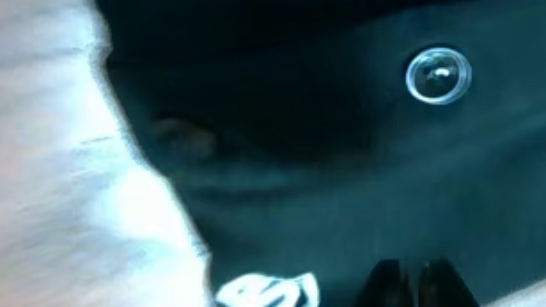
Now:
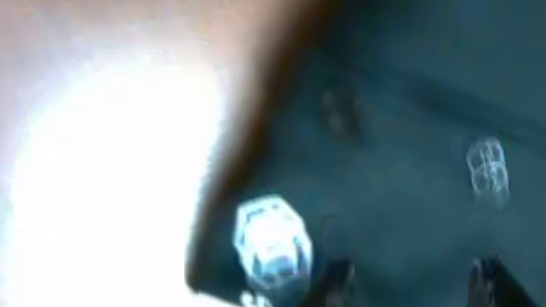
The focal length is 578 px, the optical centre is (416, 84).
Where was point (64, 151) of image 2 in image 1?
out of view
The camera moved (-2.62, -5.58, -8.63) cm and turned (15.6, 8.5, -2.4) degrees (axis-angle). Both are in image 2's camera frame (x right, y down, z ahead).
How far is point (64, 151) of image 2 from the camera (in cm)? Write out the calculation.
Same point in image 1: out of view, so can't triangulate
Depth ~ 16.4 cm
